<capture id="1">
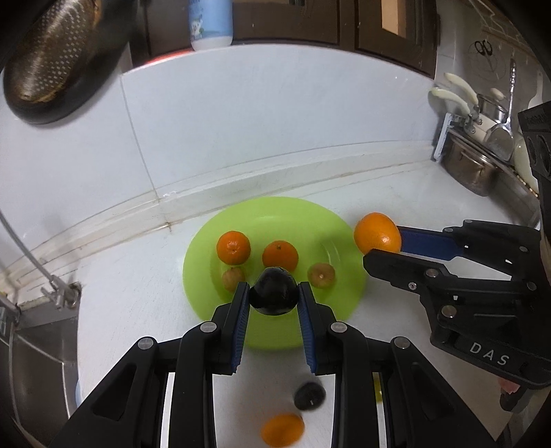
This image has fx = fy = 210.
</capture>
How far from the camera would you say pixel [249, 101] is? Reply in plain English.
That's 25cm.

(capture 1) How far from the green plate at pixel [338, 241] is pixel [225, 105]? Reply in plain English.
approx 23cm

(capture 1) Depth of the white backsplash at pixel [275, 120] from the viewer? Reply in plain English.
Its depth is about 28cm.

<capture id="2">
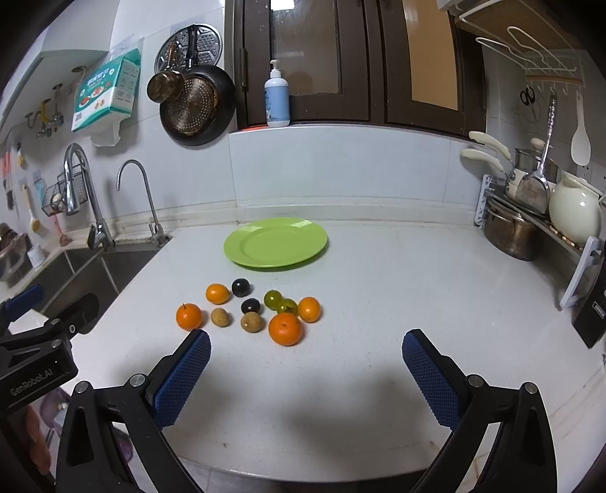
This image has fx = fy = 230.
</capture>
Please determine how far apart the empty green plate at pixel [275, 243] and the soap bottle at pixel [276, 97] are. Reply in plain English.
The distance is about 35cm.

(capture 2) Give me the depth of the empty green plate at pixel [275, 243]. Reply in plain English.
Roughly 50cm from the viewpoint.

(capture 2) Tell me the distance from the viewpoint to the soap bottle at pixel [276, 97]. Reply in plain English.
The soap bottle at pixel [276, 97] sits about 45cm away.

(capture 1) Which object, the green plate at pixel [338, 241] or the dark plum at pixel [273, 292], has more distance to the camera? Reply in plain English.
The green plate, by depth.

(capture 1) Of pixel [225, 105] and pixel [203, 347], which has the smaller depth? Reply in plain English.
Pixel [203, 347] is in front.

